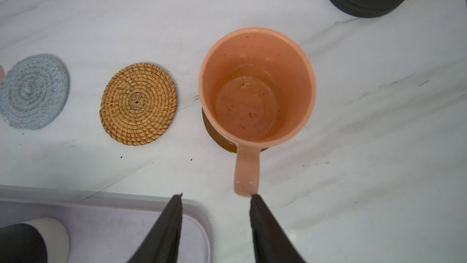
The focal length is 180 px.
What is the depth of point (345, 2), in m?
0.25
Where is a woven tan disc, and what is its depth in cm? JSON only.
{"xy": [139, 96], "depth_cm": 25.0}
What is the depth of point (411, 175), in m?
0.21
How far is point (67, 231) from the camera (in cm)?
22.1
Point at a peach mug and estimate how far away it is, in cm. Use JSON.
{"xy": [267, 86], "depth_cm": 22.0}
